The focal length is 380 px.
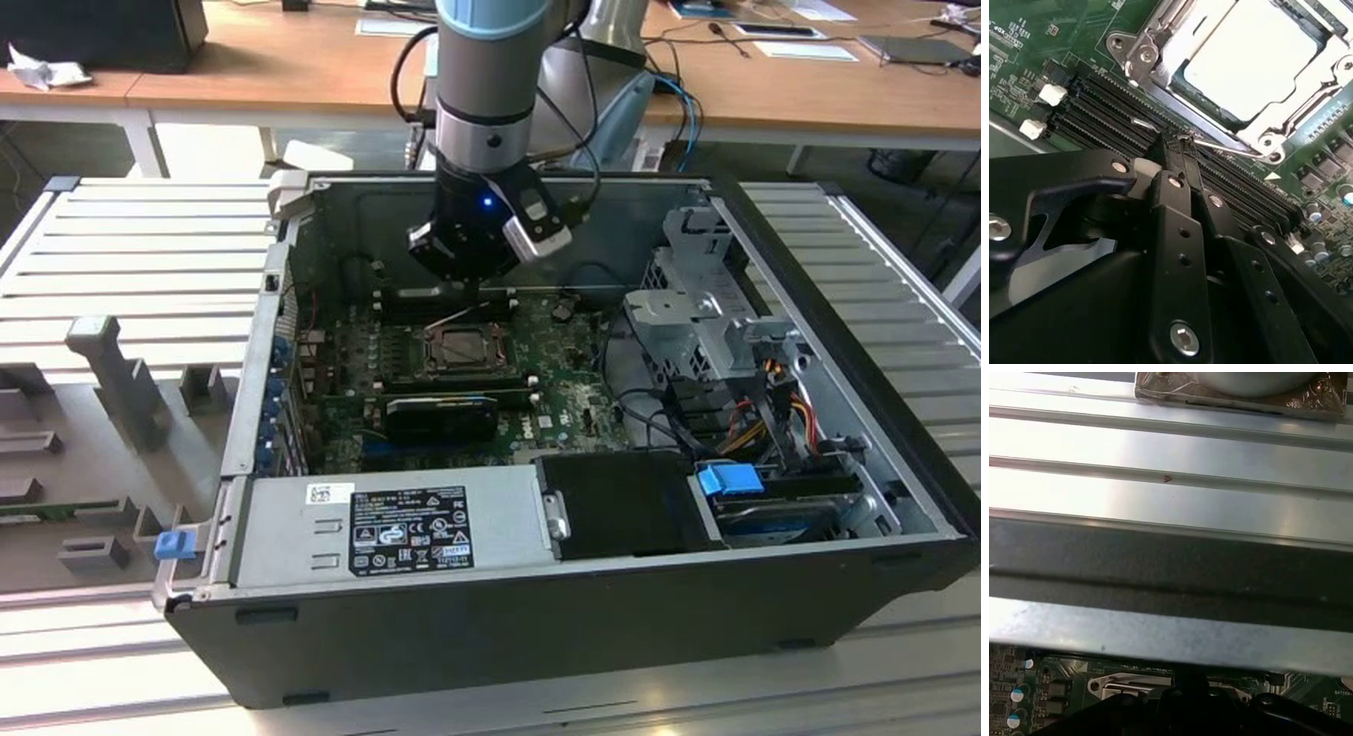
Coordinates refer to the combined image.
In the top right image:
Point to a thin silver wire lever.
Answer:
(1222,145)

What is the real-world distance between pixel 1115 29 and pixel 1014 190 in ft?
0.327

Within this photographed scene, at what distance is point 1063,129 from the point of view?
6.97 inches

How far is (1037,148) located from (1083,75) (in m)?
0.045

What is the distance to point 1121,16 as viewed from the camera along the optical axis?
15.0cm

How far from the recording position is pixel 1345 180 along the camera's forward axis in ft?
0.651

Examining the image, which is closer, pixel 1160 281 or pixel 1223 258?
pixel 1160 281

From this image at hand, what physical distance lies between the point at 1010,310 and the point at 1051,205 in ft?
0.108

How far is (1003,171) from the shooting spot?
8.3 centimetres

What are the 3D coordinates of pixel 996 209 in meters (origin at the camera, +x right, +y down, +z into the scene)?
(-0.035, 0.006, 0.072)

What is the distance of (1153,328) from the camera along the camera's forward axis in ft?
0.203

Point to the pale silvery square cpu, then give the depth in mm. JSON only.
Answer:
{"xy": [1252, 44], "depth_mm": 150}

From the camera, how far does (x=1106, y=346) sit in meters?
0.062

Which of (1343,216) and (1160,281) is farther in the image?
(1343,216)

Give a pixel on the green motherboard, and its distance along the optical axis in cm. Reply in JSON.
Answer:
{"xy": [1026, 18], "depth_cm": 15.0}

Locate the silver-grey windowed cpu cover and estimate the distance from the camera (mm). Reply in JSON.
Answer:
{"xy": [1171, 18], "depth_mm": 146}

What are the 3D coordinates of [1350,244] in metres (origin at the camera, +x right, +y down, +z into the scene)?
(0.106, 0.037, 0.227)

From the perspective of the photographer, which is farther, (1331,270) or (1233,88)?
(1331,270)

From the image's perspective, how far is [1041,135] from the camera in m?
0.171

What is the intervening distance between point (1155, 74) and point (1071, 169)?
0.252ft

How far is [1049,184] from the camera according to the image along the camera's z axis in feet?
0.287
